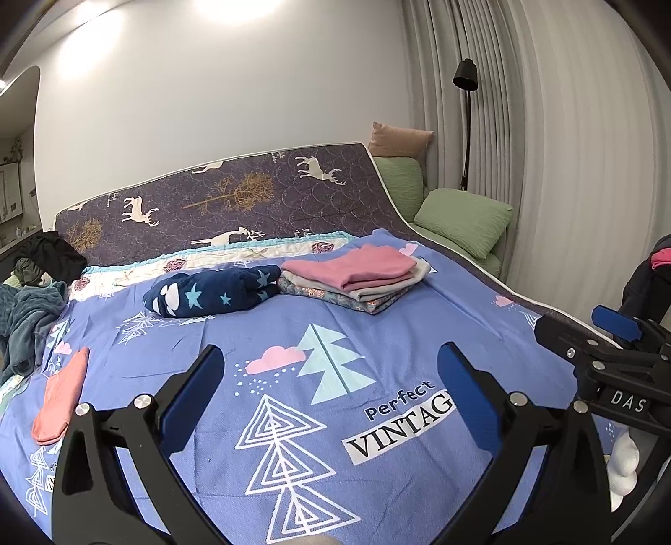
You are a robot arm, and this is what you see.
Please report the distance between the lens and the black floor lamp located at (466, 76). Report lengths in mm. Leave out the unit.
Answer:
806
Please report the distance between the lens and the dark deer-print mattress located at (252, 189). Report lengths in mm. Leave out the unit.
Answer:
1166
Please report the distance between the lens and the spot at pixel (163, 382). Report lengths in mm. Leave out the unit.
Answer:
296
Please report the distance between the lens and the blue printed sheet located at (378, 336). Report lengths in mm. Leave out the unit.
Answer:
396
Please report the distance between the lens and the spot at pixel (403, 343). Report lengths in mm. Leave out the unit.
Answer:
374
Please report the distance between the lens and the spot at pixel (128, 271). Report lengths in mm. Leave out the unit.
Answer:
793
